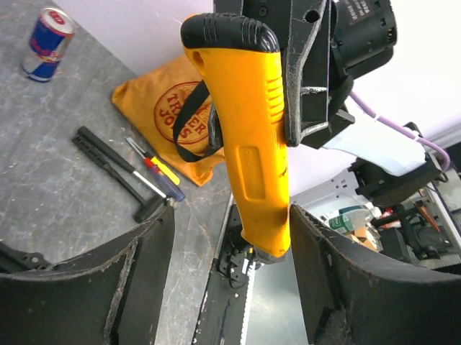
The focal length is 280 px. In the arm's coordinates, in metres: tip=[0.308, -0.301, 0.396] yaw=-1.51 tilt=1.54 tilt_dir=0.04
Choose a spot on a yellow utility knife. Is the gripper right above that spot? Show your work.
Yellow utility knife: pixel (233, 49)
Going straight down, the gripper lands at: (231, 210)
Offset right in the picture ≈ -0.049 m
Offset up in the picture ≈ 0.025 m
Picture right, in the arm's axes = (cos(yaw), sin(yaw)) = (cos(-1.51), sin(-1.51)) = (0.061, -0.998)
Picture up, in the arm's axes = (-sin(yaw), cos(yaw)) = (0.998, 0.061)
Move = offset right × picture right + offset up × picture up = -0.049 × (0.061, -0.998) + 0.025 × (0.998, 0.061) = (0.022, 0.050) m
New position = tip + move = (0.308, -0.301) + (0.022, 0.050) = (0.330, -0.251) m
Distance to move = √(0.022² + 0.050²) = 0.055 m
Lined up (within 0.02 m)? 0.055 ≥ 0.02, so no
